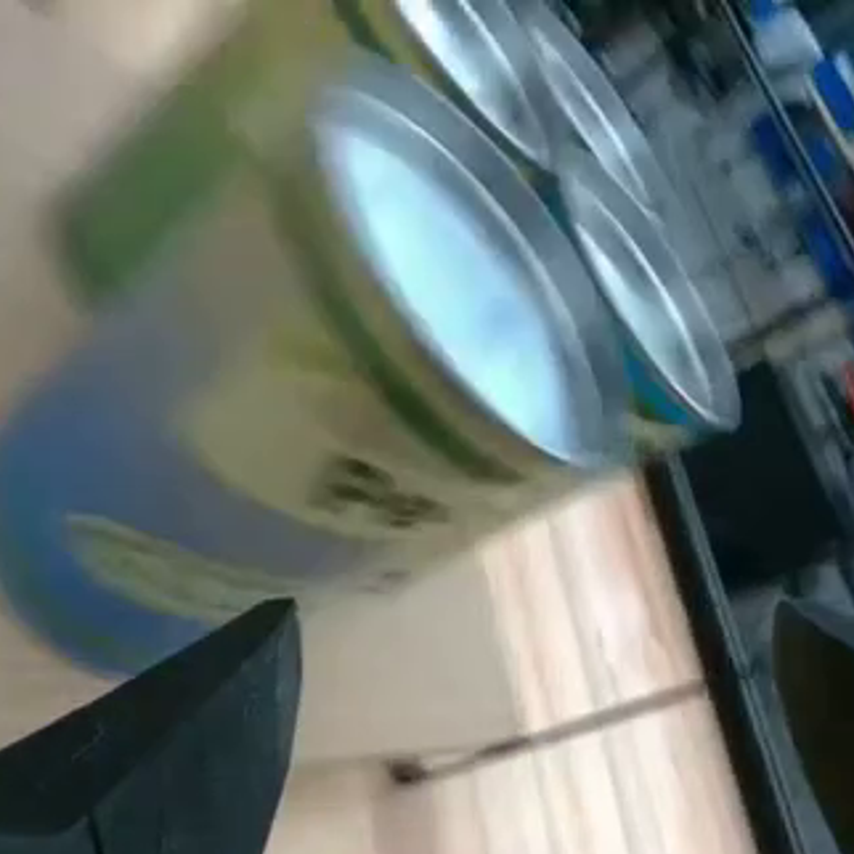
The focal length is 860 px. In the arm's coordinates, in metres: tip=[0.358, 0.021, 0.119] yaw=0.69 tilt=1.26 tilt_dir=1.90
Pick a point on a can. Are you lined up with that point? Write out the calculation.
Can: pixel (677, 362)
Where the gripper would land, going straight down: (160, 810)
Error right in the picture ≈ 0.042 m
Error up in the picture ≈ 0.084 m
Picture right, in the arm's axes = (cos(yaw), sin(yaw)) = (cos(0.69), sin(0.69)) = (0.771, 0.637)
Picture up, in the arm's axes = (-sin(yaw), cos(yaw)) = (-0.637, 0.771)
Move = error right · picture right + error up · picture up = 0.042 · (0.771, 0.637) + 0.084 · (-0.637, 0.771) = (-0.021, 0.092) m
Target = tip + move = (0.358, 0.021) + (-0.021, 0.092) = (0.337, 0.113) m
Distance to move = √((-0.021)² + 0.092²) = 0.094 m
Lined up (within 0.02 m)? 0.094 ≥ 0.02, so no
